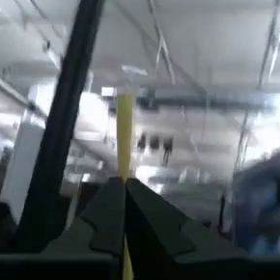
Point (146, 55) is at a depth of 3.50m.
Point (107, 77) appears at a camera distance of 3.93m.
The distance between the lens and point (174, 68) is 3.66m.
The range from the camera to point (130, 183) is 0.10m.
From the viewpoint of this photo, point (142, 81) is 3.93m away.
